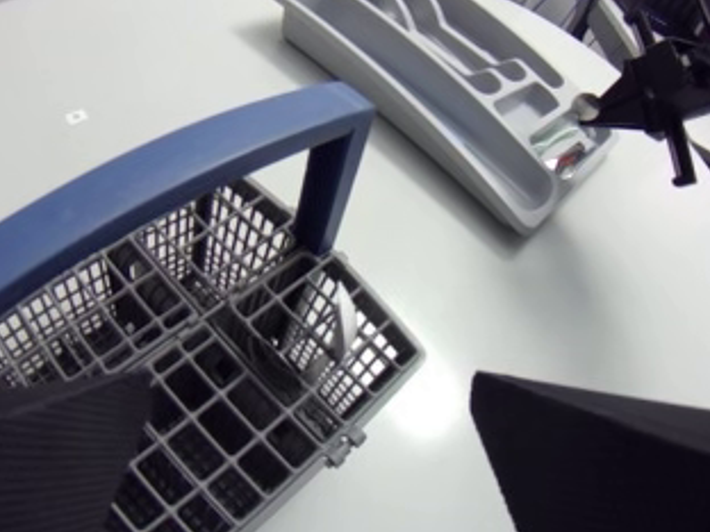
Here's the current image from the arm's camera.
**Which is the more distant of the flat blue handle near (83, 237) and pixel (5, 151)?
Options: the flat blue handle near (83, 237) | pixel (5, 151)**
pixel (5, 151)

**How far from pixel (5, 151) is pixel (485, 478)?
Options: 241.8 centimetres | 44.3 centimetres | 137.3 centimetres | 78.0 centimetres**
44.3 centimetres

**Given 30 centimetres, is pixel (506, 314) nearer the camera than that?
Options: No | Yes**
No

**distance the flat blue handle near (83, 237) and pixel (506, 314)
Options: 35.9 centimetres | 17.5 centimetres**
35.9 centimetres

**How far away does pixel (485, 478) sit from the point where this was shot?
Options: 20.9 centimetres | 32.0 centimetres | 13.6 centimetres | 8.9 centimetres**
32.0 centimetres

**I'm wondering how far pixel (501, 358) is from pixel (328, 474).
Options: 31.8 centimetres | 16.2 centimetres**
16.2 centimetres

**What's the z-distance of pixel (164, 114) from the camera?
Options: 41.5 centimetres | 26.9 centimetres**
41.5 centimetres

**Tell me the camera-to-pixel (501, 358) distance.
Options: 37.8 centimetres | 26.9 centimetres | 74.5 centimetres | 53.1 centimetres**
37.8 centimetres

